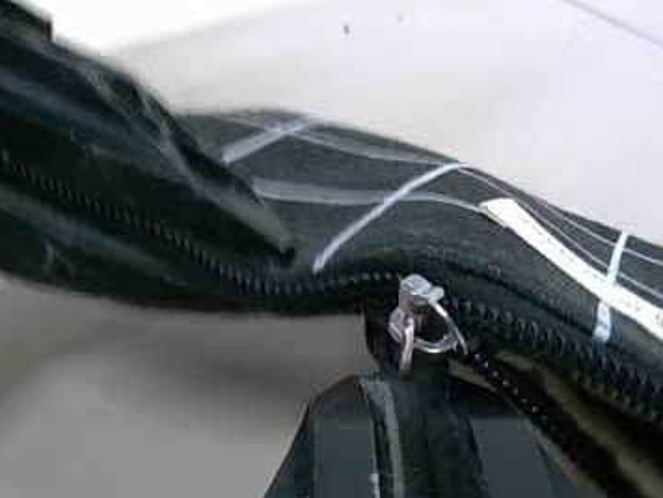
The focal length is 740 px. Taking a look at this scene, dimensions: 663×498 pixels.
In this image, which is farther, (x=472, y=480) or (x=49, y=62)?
(x=49, y=62)

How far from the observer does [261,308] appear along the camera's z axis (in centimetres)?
10.3

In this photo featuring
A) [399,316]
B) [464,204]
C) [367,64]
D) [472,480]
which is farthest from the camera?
[367,64]

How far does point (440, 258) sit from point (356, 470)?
0.040 m

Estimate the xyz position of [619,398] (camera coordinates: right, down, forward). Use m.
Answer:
(0.036, 0.019, 0.090)

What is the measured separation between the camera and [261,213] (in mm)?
108

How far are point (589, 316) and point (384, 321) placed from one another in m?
0.027

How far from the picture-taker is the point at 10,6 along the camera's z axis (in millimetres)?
134

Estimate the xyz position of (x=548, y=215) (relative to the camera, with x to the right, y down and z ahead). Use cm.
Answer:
(4.1, -0.6, 13.9)

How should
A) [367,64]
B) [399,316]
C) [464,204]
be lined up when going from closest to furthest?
[399,316] < [464,204] < [367,64]

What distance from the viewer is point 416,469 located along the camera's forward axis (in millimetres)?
69

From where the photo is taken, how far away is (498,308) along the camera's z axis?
93 mm

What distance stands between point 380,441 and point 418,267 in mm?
32

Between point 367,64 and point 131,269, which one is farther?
point 367,64

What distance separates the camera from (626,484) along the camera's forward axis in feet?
0.319

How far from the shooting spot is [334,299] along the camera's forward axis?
101mm

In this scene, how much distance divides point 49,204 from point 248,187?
0.113 ft

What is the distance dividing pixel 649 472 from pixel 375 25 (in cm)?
24.9

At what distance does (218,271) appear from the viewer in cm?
10.4

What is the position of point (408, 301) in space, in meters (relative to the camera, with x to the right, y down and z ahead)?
(0.010, 0.007, 0.092)

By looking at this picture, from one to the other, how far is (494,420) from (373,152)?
84 millimetres

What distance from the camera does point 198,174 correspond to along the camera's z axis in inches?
4.47

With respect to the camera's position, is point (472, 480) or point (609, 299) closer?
point (472, 480)
